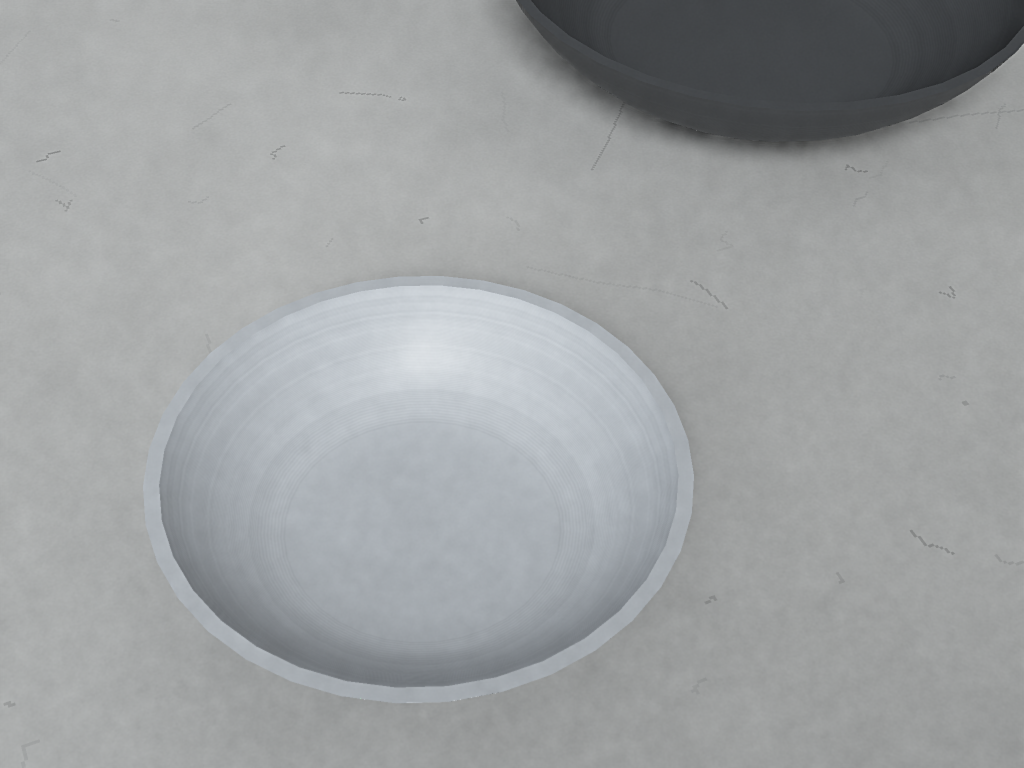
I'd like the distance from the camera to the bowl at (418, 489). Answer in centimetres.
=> 30.4 cm.
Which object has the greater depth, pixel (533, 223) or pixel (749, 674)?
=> Pixel (533, 223).
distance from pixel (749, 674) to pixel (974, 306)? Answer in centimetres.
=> 12.1 cm.
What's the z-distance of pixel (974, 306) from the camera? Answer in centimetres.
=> 35.1 cm.
